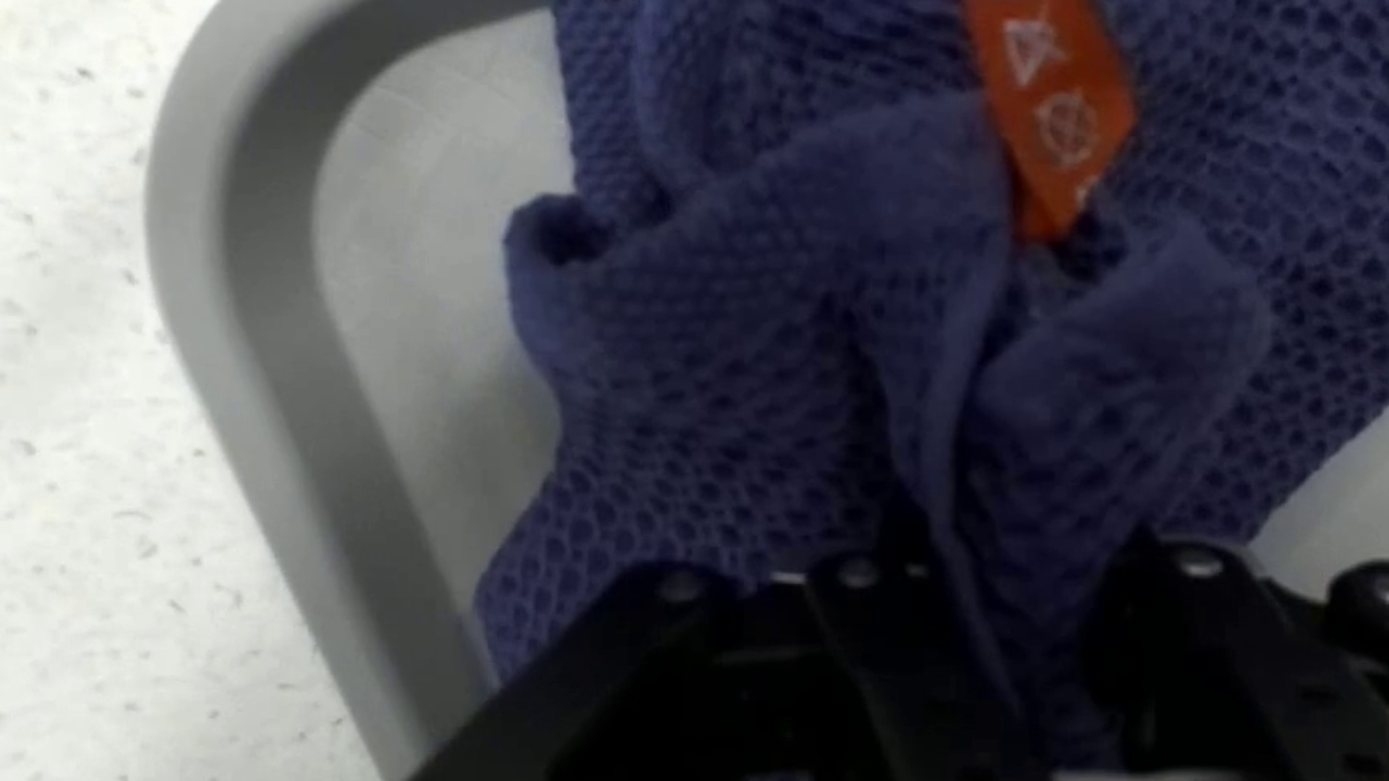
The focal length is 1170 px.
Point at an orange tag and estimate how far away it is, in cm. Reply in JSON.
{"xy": [1059, 90], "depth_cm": 14.8}
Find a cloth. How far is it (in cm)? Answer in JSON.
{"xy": [809, 343], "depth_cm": 14.4}
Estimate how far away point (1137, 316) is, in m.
0.137
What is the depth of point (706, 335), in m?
0.144
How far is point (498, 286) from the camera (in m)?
0.200
